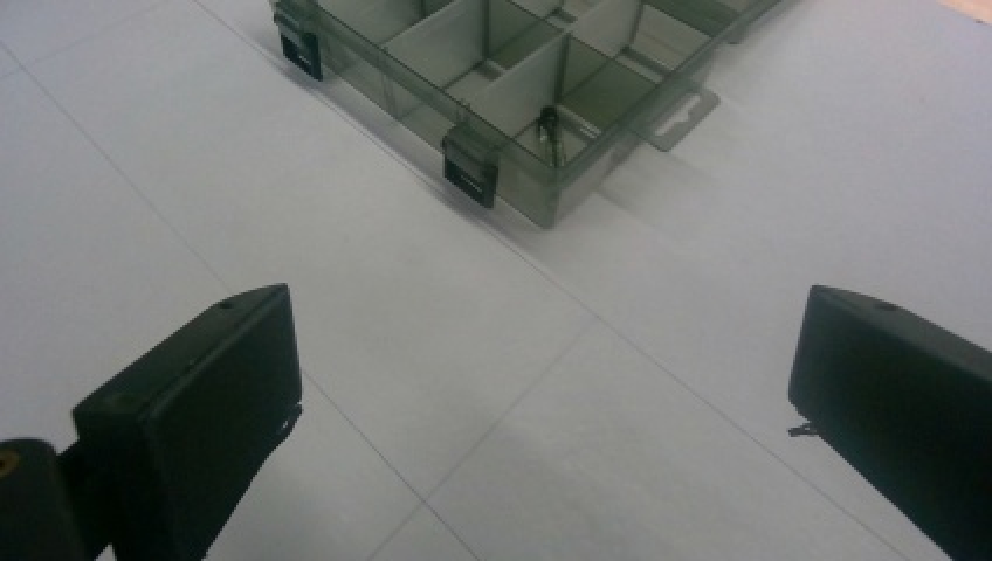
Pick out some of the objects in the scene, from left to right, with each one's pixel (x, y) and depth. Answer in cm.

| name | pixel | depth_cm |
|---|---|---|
| clear plastic compartment box | [527, 104] | 23.0 |
| small black metal part | [548, 127] | 24.3 |

